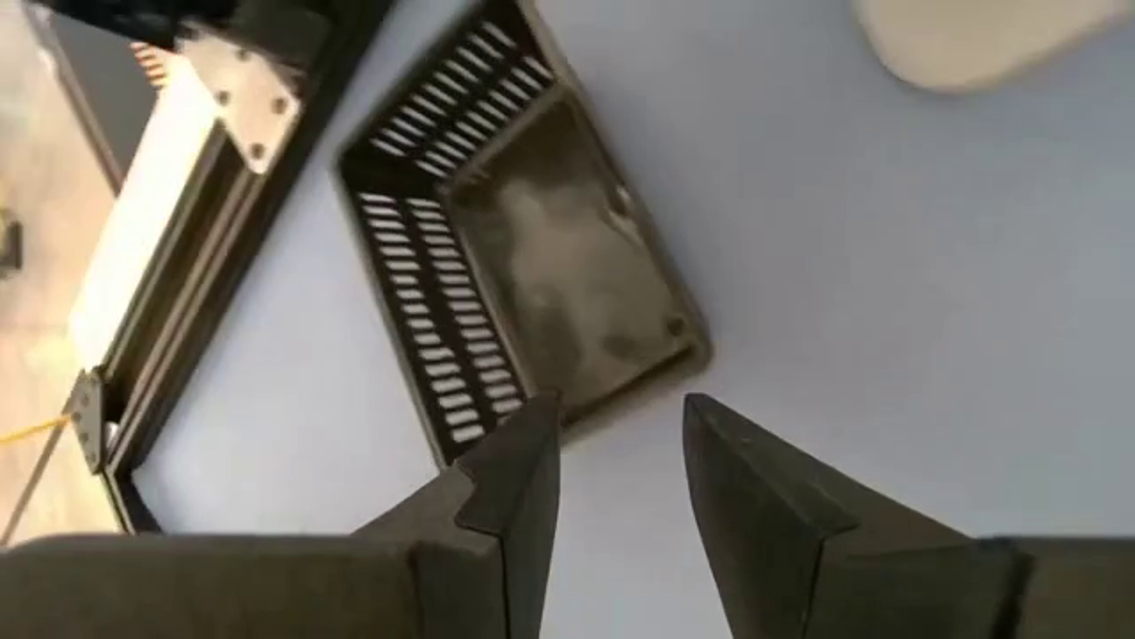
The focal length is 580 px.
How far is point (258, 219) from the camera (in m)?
0.349
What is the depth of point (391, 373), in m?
0.295
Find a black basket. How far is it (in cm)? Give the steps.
Pixel: (538, 304)
Opposite edges: (419, 62), (581, 417)
Size in the image = sqrt((581 - 419)^2 + (417 - 62)^2) = 390 px
True size: about 15.1 cm
Distance from the camera = focal length * true size / size in the image = 580 * 15.1 / 390 = 22.5 cm
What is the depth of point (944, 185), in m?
0.174
